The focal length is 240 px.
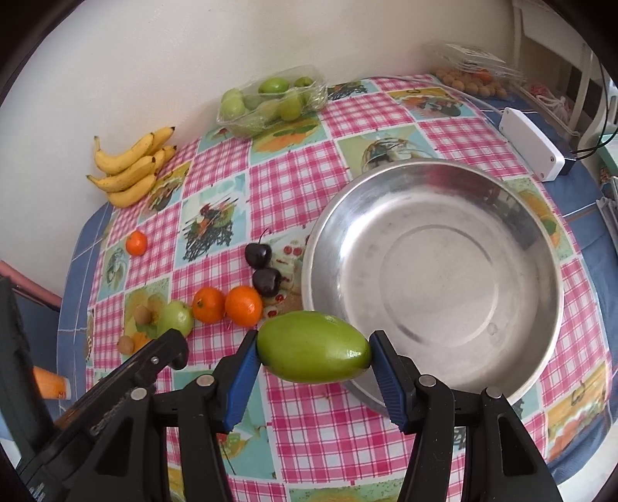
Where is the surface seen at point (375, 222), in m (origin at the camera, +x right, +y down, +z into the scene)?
(0.059, -0.048, 0.220)

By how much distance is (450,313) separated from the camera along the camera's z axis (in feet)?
0.568

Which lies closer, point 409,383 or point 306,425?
point 409,383

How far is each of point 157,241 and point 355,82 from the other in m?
0.453

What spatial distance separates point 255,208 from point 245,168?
0.269 feet

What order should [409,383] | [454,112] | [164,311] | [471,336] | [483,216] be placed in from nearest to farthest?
[409,383]
[471,336]
[483,216]
[164,311]
[454,112]

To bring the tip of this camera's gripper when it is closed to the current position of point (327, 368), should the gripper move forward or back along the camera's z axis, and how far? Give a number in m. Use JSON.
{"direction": "back", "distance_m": 0.031}

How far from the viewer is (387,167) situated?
20.4cm

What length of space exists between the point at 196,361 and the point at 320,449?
0.499 ft

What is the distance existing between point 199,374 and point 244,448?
0.292 ft

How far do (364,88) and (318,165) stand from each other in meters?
0.228

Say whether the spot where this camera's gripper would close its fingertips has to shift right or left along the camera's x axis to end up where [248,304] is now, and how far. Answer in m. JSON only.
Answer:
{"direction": "left", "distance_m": 0.055}

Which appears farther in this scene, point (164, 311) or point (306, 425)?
point (164, 311)

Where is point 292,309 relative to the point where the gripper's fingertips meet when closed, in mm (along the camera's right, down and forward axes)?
(-20, -3, 83)

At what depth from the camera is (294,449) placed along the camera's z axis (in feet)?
0.527

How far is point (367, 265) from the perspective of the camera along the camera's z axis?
208 mm

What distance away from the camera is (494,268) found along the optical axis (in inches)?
6.82

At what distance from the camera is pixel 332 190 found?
0.252 m

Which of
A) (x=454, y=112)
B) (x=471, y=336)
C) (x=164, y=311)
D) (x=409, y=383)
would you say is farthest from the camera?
(x=454, y=112)

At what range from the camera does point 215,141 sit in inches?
14.82

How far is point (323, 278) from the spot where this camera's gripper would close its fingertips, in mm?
72

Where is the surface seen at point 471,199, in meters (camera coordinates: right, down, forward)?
(0.161, -0.075, 0.195)

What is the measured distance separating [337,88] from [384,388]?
47.5 cm

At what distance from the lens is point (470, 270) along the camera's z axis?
180 millimetres

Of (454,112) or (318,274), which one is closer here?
(318,274)

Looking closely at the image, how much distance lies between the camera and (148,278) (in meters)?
0.283

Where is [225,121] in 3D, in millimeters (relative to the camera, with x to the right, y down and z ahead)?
(-136, -232, 294)
